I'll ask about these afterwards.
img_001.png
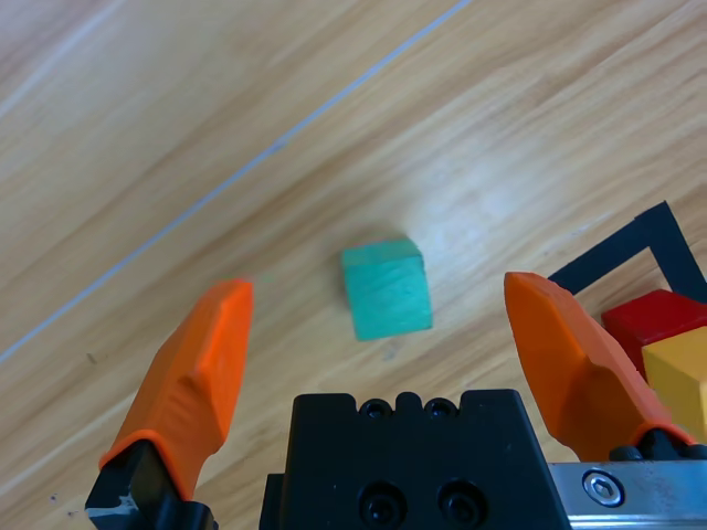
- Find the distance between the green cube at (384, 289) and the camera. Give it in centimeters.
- 21.6 centimetres
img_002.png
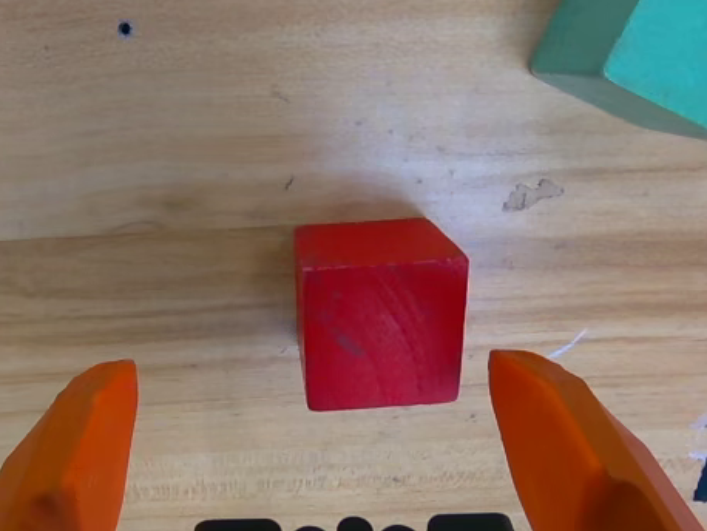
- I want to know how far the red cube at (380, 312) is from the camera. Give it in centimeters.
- 14.6 centimetres
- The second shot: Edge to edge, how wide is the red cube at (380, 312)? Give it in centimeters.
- 4.1 centimetres
